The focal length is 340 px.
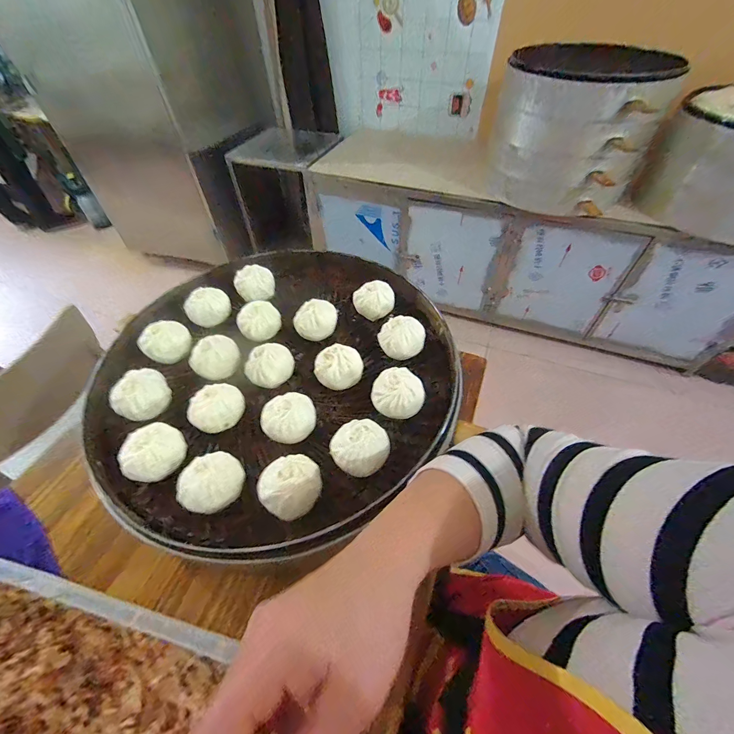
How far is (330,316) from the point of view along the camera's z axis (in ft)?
1.753

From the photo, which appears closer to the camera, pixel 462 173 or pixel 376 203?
pixel 376 203

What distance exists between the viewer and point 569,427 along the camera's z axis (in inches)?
83.20

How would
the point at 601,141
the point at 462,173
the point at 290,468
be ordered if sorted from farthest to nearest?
the point at 462,173
the point at 601,141
the point at 290,468

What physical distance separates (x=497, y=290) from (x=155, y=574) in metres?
1.596

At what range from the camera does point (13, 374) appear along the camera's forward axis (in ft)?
2.221

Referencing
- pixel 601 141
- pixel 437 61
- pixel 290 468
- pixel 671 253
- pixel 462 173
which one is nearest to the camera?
pixel 290 468

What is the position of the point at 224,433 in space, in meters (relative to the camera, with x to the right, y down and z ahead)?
(-0.190, 0.089, 0.446)

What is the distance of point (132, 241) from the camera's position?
220.5cm

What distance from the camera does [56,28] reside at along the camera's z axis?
1399mm

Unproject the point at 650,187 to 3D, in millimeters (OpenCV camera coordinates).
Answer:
(1047, -662, 1238)

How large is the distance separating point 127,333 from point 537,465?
0.574 metres

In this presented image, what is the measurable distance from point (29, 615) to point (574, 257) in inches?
71.56

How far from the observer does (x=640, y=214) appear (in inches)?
50.15

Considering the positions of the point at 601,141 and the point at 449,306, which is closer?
the point at 601,141

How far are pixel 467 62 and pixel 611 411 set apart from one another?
1.913m

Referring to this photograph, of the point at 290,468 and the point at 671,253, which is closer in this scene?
the point at 290,468

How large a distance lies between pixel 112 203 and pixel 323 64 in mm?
1444

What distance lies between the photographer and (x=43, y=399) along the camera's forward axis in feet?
2.404

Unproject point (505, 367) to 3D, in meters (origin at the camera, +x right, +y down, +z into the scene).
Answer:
(0.801, 0.005, 1.946)

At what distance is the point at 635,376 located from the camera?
1.814 m

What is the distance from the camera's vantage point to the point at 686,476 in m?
0.213

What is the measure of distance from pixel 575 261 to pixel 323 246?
3.909 ft
